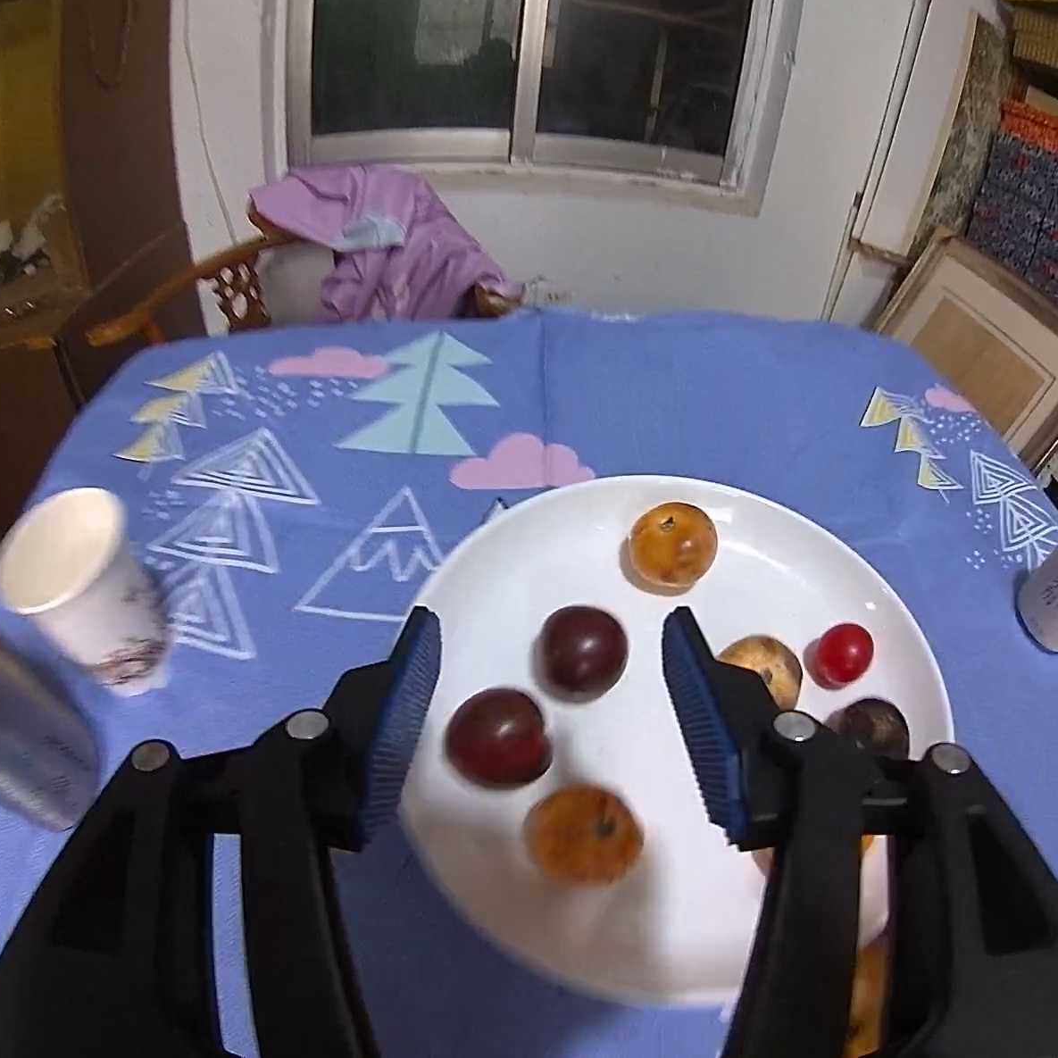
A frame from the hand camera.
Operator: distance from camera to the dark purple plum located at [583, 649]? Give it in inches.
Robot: 8.3 in
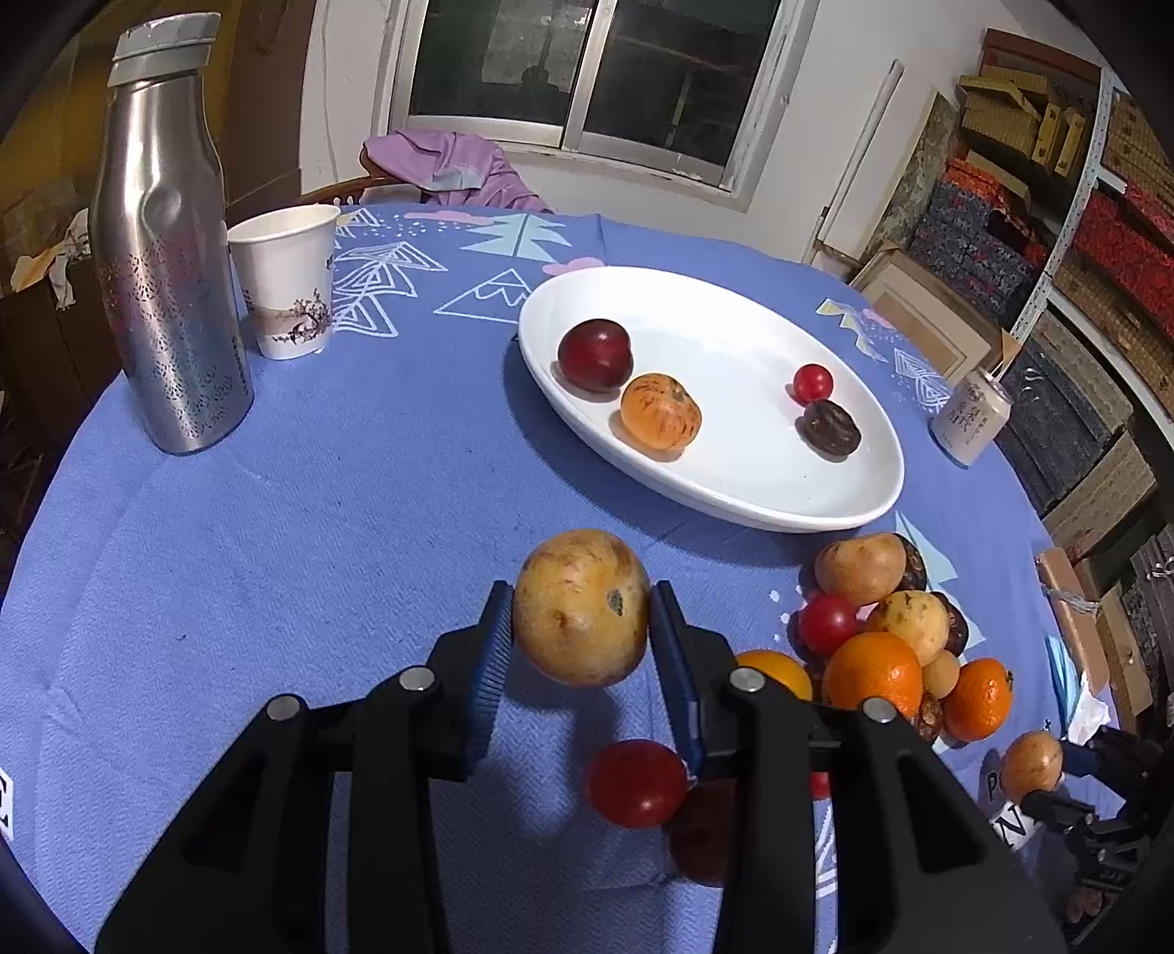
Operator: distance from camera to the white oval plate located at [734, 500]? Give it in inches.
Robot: 6.7 in
